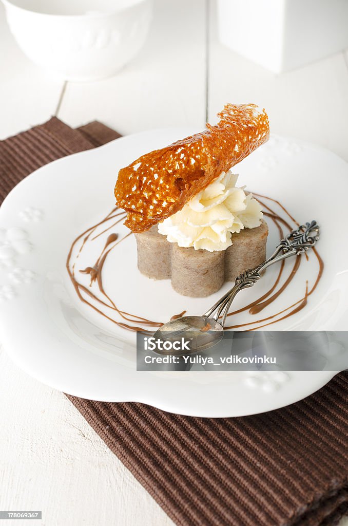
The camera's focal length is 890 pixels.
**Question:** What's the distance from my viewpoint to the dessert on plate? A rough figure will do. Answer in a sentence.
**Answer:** The depth of the dessert on plate is 19 inches.

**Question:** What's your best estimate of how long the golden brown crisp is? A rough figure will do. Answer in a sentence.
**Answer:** The maximum extent of the golden brown crisp is roughly 4 inches.

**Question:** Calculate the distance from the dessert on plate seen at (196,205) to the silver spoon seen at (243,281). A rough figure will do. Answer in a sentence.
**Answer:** The vector from the dessert on plate seen at (196,205) to the silver spoon seen at (243,281) has a length of 2 inches.

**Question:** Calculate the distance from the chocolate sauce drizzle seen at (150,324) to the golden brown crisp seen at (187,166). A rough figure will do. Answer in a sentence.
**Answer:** Between the chocolate sauce drizzle seen at (150,324) and the golden brown crisp seen at (187,166), the distance is 4 inches.

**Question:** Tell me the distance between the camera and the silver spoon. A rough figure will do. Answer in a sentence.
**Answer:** The silver spoon is at a depth of 20 inches.

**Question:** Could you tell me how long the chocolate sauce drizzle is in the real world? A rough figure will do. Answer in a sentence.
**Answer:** The overall length of the chocolate sauce drizzle works out to 6 inches.

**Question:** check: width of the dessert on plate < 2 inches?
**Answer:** No

